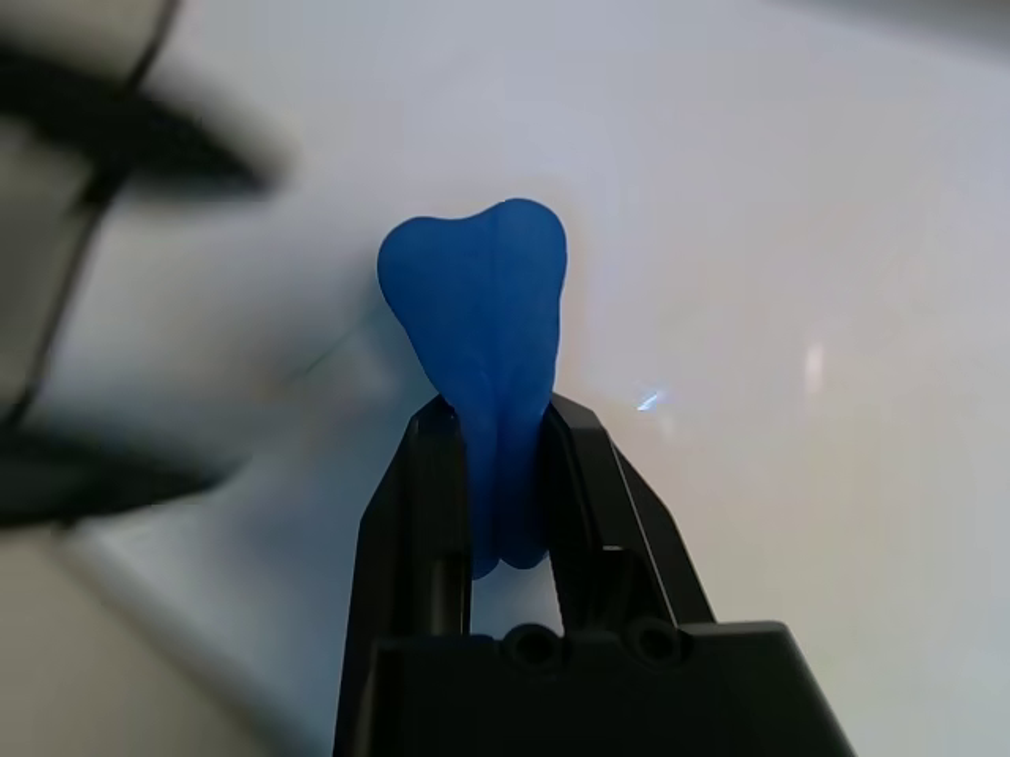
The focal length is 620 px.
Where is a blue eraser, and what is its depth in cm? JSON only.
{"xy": [471, 284], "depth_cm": 11.6}
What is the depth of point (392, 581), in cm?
7.8
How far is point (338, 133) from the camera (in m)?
0.171
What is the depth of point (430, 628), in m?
0.073
